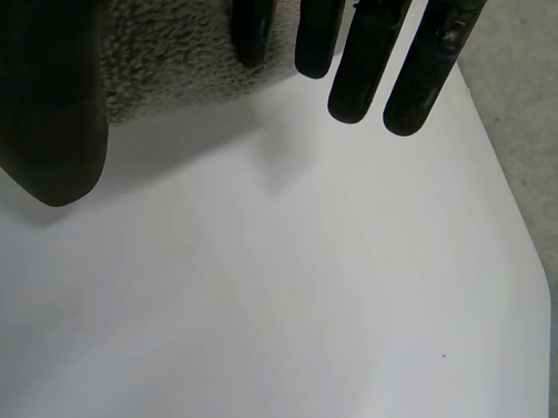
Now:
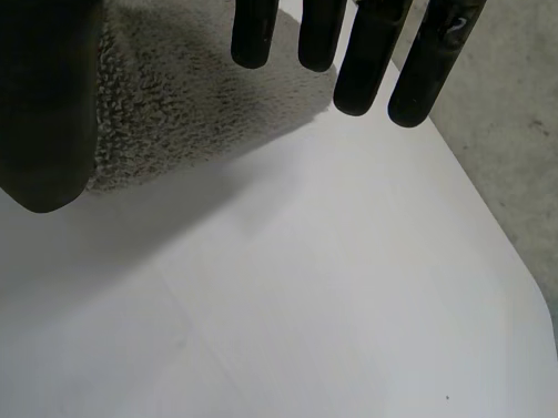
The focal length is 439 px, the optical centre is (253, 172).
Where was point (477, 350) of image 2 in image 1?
[479, 321]
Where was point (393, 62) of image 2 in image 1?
hidden
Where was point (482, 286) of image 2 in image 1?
[491, 260]
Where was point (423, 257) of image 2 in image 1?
[440, 221]
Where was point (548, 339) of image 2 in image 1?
[545, 322]
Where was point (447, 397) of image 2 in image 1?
[445, 360]
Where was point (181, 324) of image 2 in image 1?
[192, 241]
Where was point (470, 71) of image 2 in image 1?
[518, 39]
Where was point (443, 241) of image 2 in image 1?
[461, 208]
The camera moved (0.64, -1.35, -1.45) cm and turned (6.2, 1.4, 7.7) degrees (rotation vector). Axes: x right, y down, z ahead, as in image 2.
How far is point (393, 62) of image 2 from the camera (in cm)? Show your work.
Match in image 1: hidden, so can't triangulate
Depth ~ 61.7 cm
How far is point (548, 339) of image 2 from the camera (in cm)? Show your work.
Match in image 1: (545, 322)
Lens distortion: small
Corrected for the turn = (545, 322) rotated by (-6.2, -1.4, -7.7) degrees = (562, 333)
Shift in x = 562 - 548 = 14 px
Pixels from centre = 562 - 253 = 309 px
Depth = (focal length * move right - pixels from centre * move ahead) / shift = (439 * 0.64 - 309 * (-1.45)) / 14 = (280.96 - (-448.05)) / 14 = 729.01 / 14 = 52.1 cm
